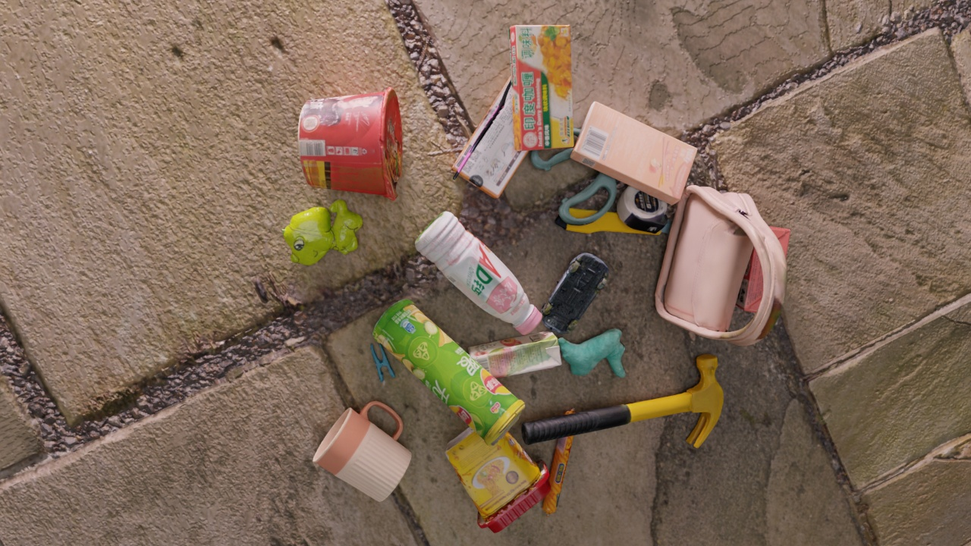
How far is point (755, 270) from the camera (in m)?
0.929
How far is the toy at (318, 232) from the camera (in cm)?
92.6
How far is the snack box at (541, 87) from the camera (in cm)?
90.4
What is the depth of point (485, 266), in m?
0.905
